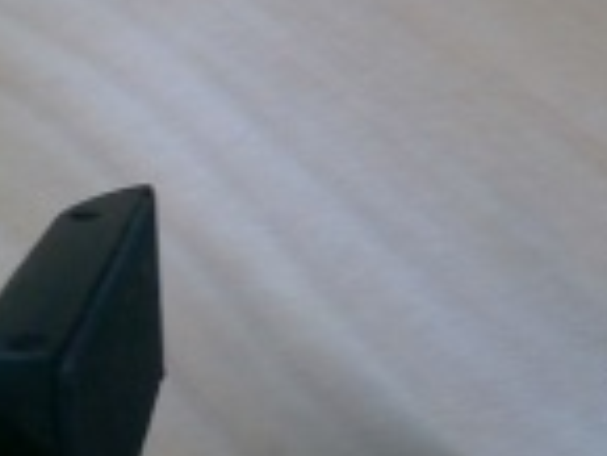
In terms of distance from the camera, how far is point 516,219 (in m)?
0.15

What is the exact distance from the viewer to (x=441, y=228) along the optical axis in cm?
15.4

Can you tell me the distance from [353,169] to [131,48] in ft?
0.15

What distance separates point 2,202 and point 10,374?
90mm

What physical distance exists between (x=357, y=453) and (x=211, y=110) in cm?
6.5

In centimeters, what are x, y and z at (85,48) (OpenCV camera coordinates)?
(-4.0, -3.3, 16.6)

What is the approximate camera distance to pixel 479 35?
0.17 m

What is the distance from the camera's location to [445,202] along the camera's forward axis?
0.16 meters

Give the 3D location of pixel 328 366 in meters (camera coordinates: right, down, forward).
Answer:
(0.004, 0.021, 0.142)

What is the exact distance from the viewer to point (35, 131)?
0.516 feet

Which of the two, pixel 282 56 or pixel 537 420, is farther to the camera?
pixel 282 56

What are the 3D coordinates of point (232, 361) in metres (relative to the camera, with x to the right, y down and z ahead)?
(-0.011, 0.020, 0.141)

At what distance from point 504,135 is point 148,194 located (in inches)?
3.29

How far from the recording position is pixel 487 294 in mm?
149

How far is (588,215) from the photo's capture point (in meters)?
0.16

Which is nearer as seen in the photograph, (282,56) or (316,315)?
(316,315)

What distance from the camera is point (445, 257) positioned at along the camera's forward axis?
151 mm

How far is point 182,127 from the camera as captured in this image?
0.16m

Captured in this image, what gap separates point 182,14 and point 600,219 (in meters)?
0.09

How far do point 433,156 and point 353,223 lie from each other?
20 mm

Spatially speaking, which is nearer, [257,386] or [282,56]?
[257,386]
